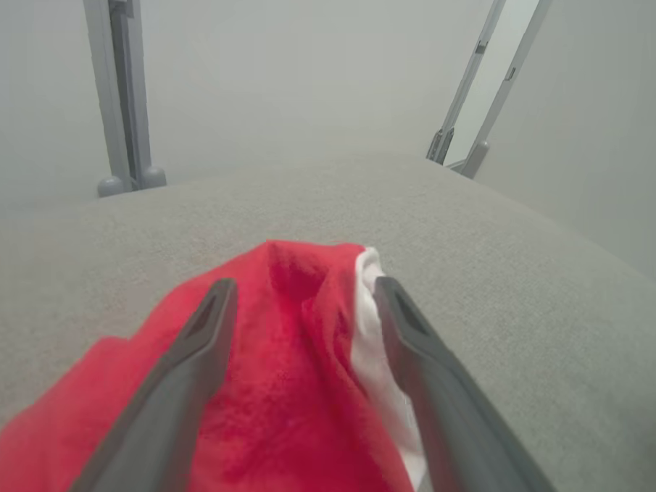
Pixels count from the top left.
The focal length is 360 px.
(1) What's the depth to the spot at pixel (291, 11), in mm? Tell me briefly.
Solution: Its depth is about 641 millimeters.
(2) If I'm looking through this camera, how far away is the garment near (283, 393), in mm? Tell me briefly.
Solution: Approximately 113 millimeters.
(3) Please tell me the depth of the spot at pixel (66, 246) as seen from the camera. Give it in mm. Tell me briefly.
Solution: Around 245 millimeters.
